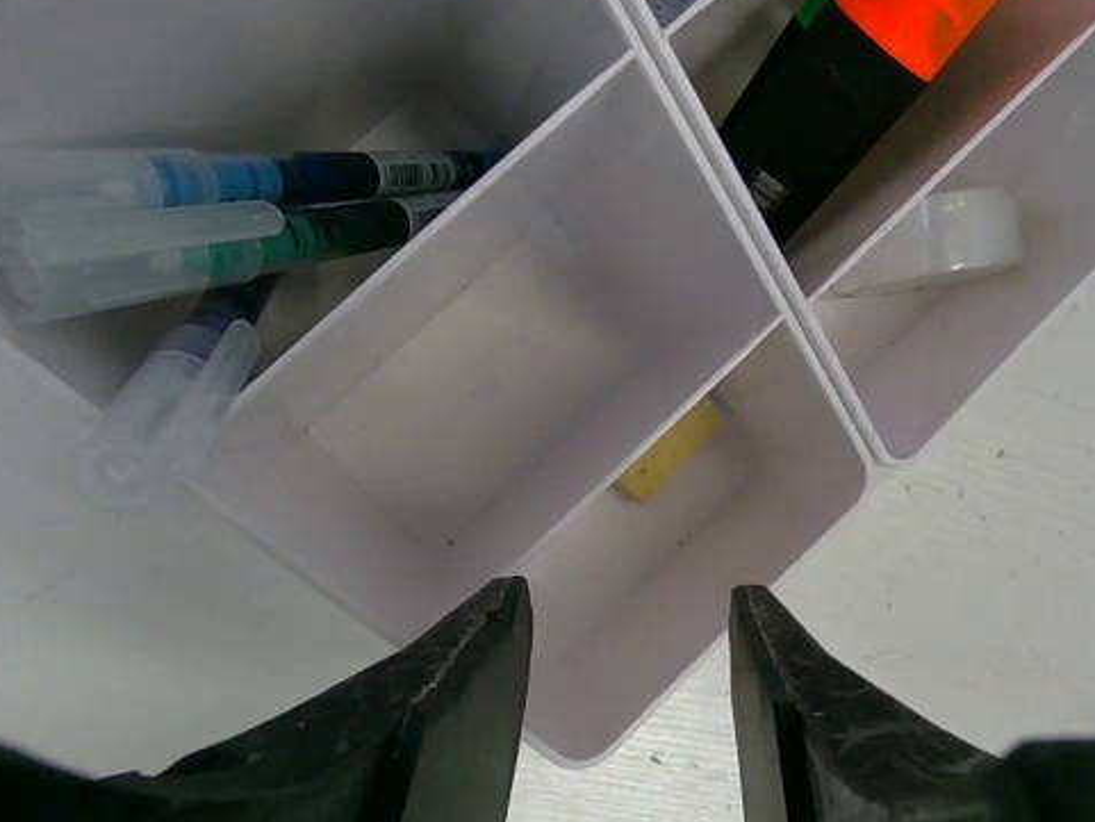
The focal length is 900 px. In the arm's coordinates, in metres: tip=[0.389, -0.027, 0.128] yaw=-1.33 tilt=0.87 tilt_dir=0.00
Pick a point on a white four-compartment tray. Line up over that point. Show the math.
White four-compartment tray: at (426, 447)
Where the gripper would land: (538, 543)
Offset right in the picture ≈ -0.030 m
Offset up in the picture ≈ 0.027 m
Picture right, in the arm's axes = (cos(yaw), sin(yaw)) = (cos(-1.33), sin(-1.33)) = (0.238, -0.971)
Picture up, in the arm's axes = (-sin(yaw), cos(yaw)) = (0.971, 0.238)
Move = offset right × picture right + offset up × picture up = -0.030 × (0.238, -0.971) + 0.027 × (0.971, 0.238) = (0.019, 0.036) m
Goal = tip + move = (0.389, -0.027) + (0.019, 0.036) = (0.408, 0.009) m
Length of the move = √(0.019² + 0.036²) = 0.041 m
Already lined up (within 0.02 m)? 0.041 ≥ 0.02, so no
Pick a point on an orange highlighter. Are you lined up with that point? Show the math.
Orange highlighter: at (891, 14)
Where the gripper would land: (538, 543)
Offset right in the picture ≈ 0.058 m
Offset up in the picture ≈ 0.114 m
Picture right, in the arm's axes = (cos(yaw), sin(yaw)) = (cos(-1.33), sin(-1.33)) = (0.238, -0.971)
Picture up, in the arm's axes = (-sin(yaw), cos(yaw)) = (0.971, 0.238)
Move = offset right × picture right + offset up × picture up = 0.058 × (0.238, -0.971) + 0.114 × (0.971, 0.238) = (0.124, -0.029) m
Goal = tip + move = (0.389, -0.027) + (0.124, -0.029) = (0.513, -0.056) m
Length of the move = √(0.124² + (-0.029)²) = 0.127 m
Lined up (within 0.02 m)? 0.127 ≥ 0.02, so no
